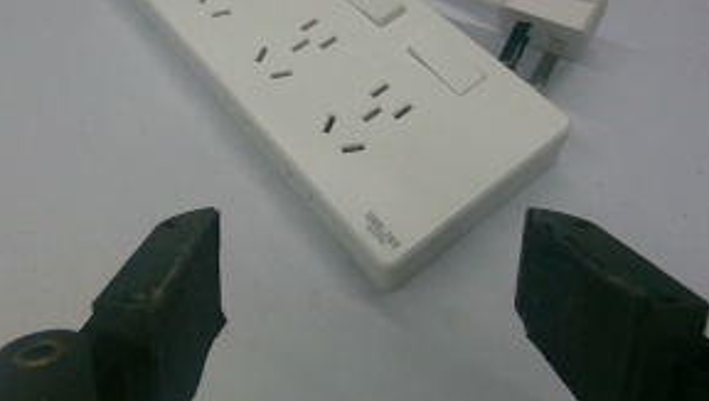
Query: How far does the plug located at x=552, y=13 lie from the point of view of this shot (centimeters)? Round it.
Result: Its depth is about 20 centimeters.
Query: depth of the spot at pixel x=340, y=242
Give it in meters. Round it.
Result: 0.19 meters, roughly.
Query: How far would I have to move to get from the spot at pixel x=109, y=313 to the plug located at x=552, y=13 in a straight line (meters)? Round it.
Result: They're about 0.19 meters apart.
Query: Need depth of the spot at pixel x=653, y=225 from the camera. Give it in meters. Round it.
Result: Maybe 0.20 meters.
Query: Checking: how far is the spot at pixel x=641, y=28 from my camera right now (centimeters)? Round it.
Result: 24 centimeters from the camera.
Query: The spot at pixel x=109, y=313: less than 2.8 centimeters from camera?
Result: no
